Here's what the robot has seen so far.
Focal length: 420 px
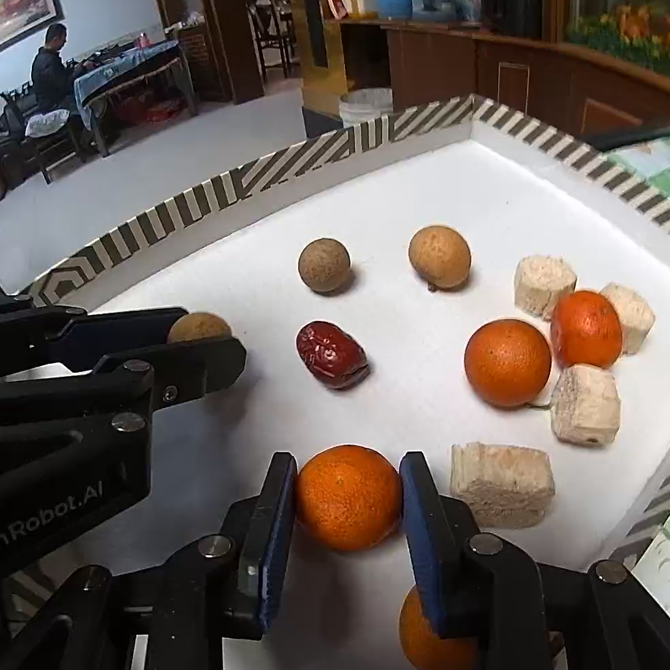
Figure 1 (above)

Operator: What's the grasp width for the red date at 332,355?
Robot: Around 0.8 inches across.
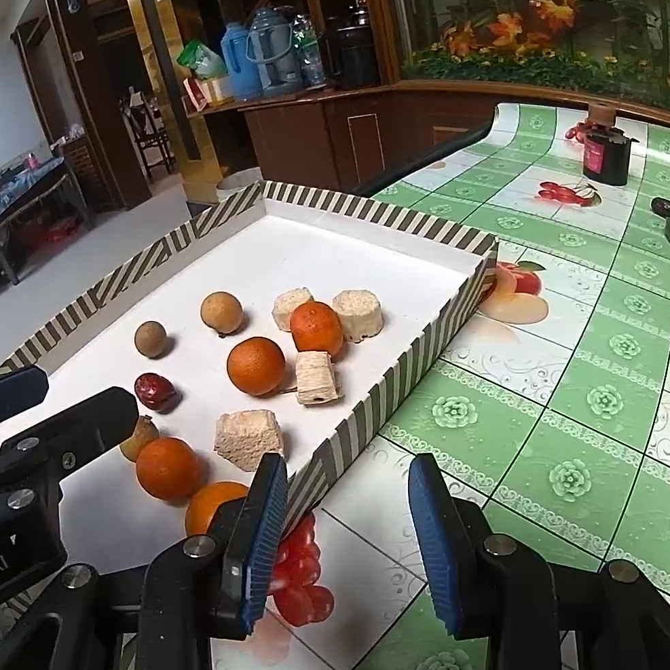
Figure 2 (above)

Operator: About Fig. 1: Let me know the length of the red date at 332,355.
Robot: 1.1 inches.
